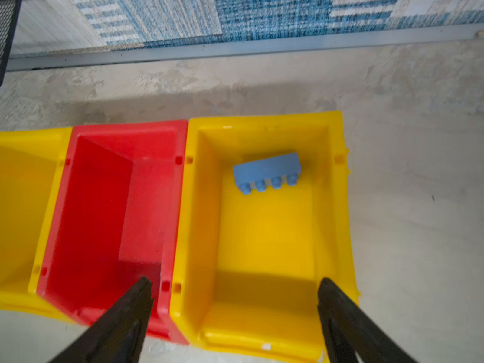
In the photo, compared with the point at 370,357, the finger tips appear higher.
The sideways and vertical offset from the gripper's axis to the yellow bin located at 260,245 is 3 cm to the right and 6 cm down.
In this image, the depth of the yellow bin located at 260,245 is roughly 21 cm.
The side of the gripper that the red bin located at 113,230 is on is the left.
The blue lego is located 12 cm from the end effector's fingertips.
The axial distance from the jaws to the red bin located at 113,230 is 12 cm.
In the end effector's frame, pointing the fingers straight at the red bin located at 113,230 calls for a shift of 13 cm to the left and 7 cm down.
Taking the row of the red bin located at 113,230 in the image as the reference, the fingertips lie below it.
